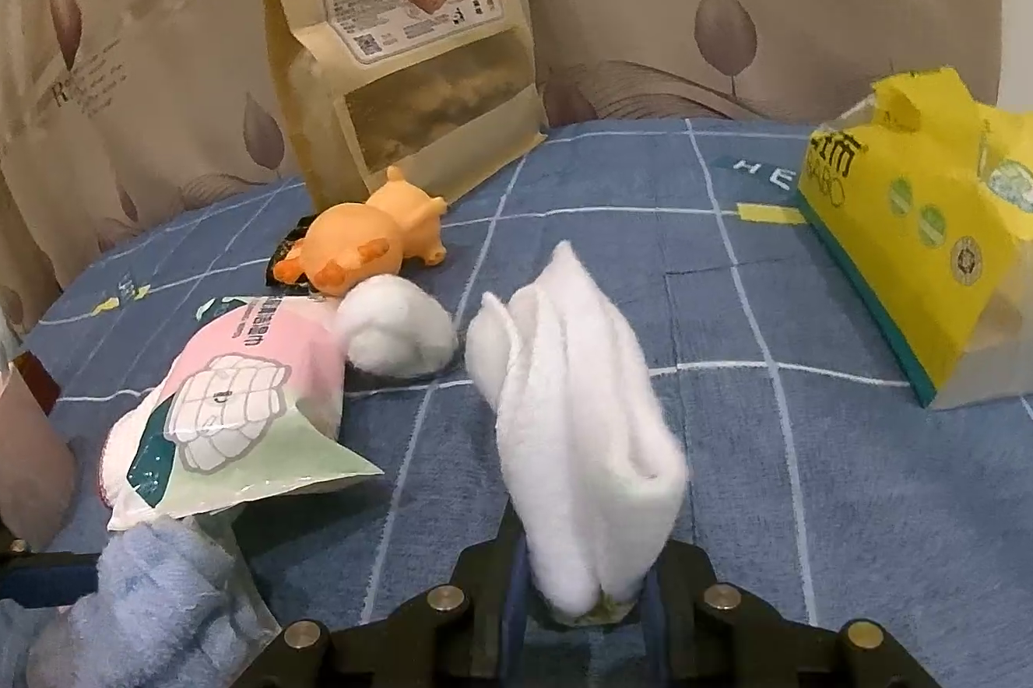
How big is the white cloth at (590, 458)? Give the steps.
Physical span ≈ 7.3 cm
Edge pixels: (534, 279), (635, 601)
Apparent span = sqrt((635 - 534)^2 + (601 - 279)^2) = 337 px
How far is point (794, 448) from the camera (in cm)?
14.1
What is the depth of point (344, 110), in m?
0.192
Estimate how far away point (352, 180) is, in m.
0.224
